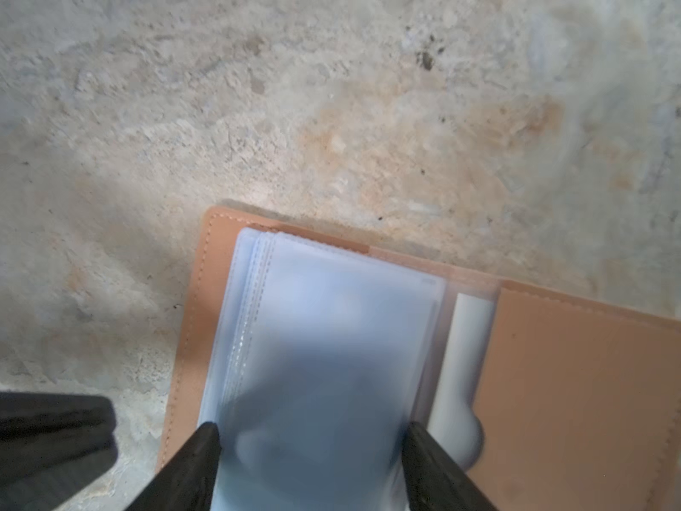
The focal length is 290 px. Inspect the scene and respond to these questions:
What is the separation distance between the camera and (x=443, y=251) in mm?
109

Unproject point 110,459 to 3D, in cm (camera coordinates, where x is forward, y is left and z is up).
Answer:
(5.8, 5.4, -4.5)

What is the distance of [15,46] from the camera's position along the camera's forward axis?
0.095m

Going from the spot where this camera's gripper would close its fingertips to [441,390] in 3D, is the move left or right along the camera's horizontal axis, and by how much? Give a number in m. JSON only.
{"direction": "right", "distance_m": 0.045}

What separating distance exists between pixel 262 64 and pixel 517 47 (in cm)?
8.9

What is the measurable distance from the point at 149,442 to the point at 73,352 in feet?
0.141

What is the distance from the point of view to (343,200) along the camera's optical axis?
10.6 centimetres

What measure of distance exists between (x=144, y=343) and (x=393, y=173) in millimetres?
108

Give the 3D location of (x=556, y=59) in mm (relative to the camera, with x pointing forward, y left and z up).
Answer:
(114, -73, 62)

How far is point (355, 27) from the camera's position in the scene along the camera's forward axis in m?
0.107

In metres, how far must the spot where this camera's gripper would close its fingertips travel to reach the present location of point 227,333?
0.041

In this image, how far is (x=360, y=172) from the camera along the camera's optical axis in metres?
0.107

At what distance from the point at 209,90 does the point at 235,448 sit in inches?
4.48

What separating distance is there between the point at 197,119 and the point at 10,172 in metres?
0.072

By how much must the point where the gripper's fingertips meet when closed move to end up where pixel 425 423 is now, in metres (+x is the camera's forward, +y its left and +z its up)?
(0.004, -0.040, 0.006)

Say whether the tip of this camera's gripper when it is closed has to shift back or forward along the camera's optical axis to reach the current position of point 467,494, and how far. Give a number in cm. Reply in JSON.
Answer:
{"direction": "back", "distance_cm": 2.7}

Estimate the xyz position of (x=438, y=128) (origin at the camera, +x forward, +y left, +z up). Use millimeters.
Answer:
(110, -34, 41)

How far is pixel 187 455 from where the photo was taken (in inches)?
2.65

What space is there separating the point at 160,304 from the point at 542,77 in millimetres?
155

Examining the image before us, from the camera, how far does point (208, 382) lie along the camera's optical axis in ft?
0.319

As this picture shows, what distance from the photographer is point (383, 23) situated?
0.108 metres

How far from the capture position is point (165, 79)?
100mm
